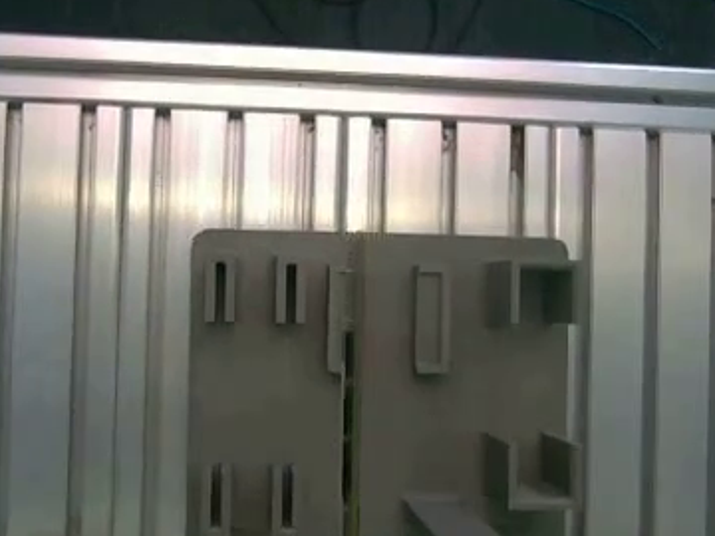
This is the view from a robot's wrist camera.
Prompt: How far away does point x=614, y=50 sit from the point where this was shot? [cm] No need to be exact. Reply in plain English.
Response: 136 cm from the camera.

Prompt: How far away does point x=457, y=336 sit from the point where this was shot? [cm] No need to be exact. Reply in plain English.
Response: 43 cm from the camera.

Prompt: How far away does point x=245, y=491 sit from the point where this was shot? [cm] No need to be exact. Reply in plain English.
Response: 41 cm from the camera.

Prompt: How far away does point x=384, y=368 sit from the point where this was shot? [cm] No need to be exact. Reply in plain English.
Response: 43 cm from the camera.

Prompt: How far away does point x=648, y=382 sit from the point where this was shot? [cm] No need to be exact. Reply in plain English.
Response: 46 cm from the camera.

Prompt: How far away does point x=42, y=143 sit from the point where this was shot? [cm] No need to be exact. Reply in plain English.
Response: 41 cm from the camera.

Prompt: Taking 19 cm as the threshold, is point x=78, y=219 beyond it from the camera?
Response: yes

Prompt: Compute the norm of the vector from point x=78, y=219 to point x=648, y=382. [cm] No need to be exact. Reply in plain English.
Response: roughly 33 cm

